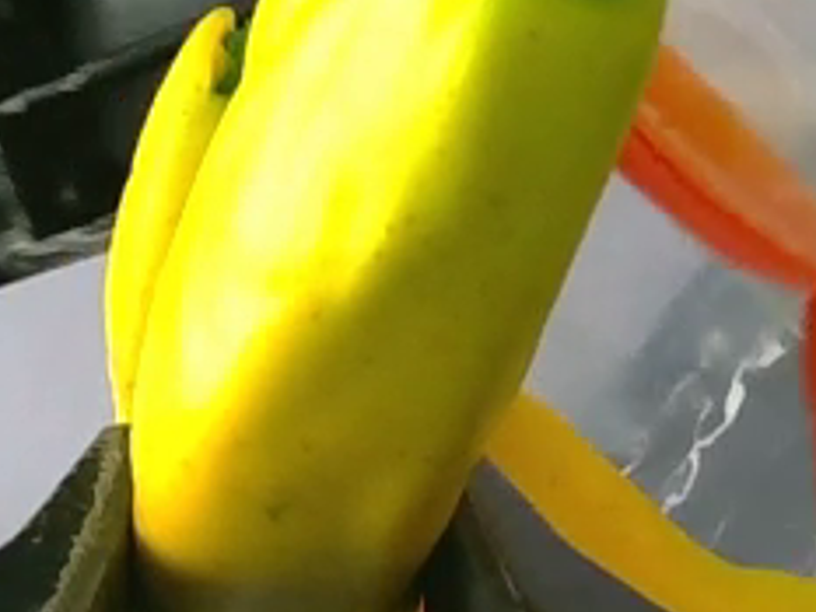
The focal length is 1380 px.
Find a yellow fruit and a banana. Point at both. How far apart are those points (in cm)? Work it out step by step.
Yellow fruit: pixel (197, 85), depth: about 12.5 cm
Banana: pixel (400, 183), depth: about 8.9 cm
Difference in the image plane: about 2.0 cm
Depth difference = 12.5 - 8.9 = 3.6 cm
Total distance = sqrt(difference in the image plane^2 + depth difference^2) = sqrt(2.0^2 + 3.6^2) = 4.1 cm
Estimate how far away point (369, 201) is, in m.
0.090
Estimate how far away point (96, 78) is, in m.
0.202
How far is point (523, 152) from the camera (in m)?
0.087
